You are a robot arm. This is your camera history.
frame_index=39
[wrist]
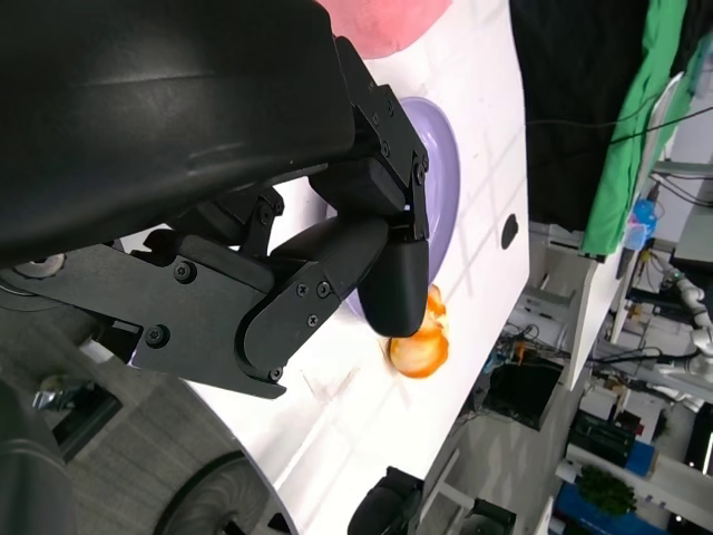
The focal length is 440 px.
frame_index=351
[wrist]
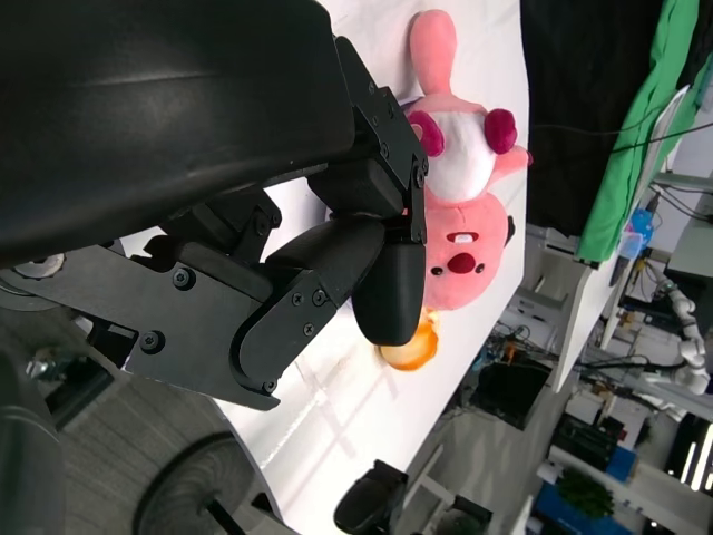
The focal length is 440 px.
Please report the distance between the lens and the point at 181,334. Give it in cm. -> around 8.2 cm
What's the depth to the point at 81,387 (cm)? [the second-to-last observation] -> around 84.3 cm
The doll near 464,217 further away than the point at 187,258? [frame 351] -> yep
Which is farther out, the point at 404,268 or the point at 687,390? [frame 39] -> the point at 687,390
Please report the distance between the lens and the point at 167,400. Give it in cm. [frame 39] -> around 99.9 cm
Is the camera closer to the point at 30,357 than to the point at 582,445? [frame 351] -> yep
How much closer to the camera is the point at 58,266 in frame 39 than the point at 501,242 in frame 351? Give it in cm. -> 31.6 cm
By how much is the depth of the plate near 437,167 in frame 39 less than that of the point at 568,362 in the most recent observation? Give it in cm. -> 96.8 cm
